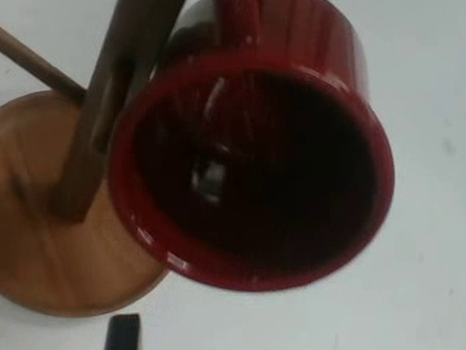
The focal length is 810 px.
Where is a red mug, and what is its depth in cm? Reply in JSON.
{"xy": [251, 172], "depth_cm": 37.1}
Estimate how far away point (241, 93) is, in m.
0.359
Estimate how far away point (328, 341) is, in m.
0.532
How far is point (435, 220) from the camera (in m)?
0.589
